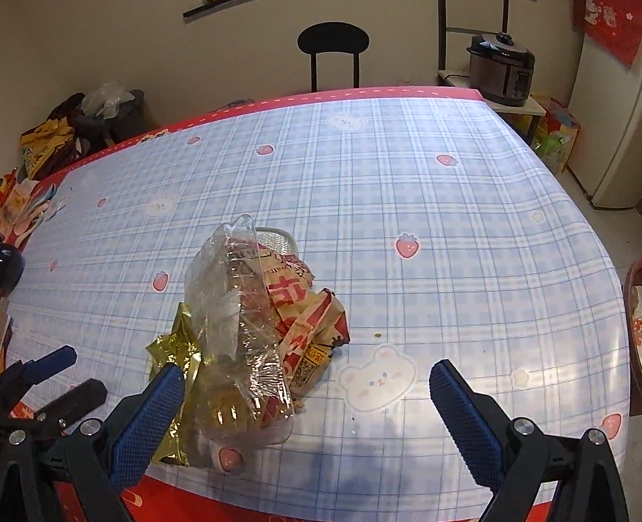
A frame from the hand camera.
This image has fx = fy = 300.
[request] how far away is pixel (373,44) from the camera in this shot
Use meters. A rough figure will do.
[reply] about 1.06 m
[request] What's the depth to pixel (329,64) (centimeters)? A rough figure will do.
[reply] about 114 cm
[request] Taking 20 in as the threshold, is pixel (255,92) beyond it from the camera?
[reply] yes
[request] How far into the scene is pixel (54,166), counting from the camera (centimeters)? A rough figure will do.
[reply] about 73 cm
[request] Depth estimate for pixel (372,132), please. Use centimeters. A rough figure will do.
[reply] about 43 cm
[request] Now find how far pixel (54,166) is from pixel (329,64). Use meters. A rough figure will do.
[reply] about 1.18 m
